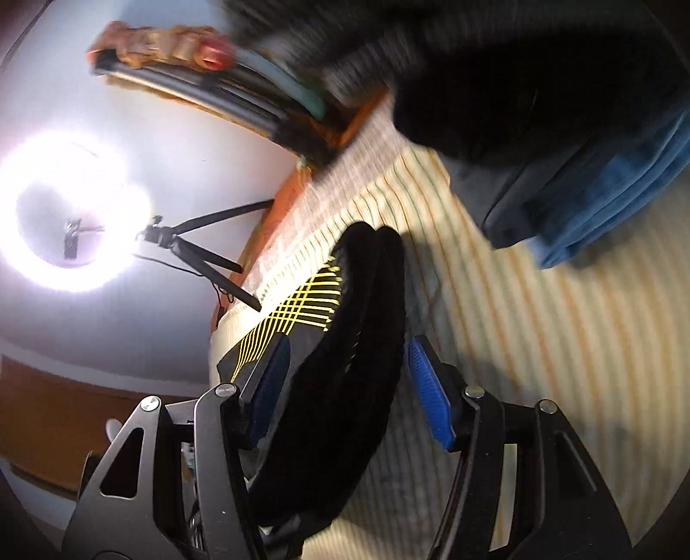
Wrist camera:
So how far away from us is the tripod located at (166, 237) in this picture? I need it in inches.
approx. 12.1 inches

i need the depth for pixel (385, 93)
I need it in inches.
approx. 8.0 inches

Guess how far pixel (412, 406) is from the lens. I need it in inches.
approx. 4.9 inches

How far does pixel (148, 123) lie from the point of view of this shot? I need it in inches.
approx. 8.6 inches

